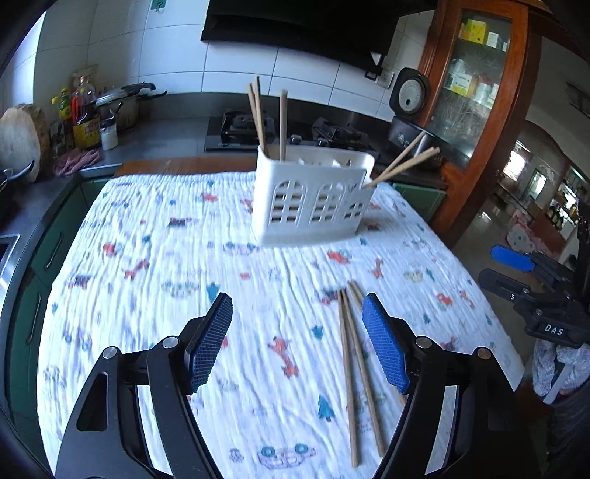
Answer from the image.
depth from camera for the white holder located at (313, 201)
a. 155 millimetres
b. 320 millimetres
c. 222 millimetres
b. 320 millimetres
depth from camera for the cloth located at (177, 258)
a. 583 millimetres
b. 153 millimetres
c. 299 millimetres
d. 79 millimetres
c. 299 millimetres
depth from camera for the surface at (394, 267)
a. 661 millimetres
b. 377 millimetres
b. 377 millimetres
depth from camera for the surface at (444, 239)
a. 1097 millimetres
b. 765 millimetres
a. 1097 millimetres
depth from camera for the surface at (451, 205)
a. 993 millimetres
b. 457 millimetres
a. 993 millimetres
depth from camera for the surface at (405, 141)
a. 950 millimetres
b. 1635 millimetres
a. 950 millimetres
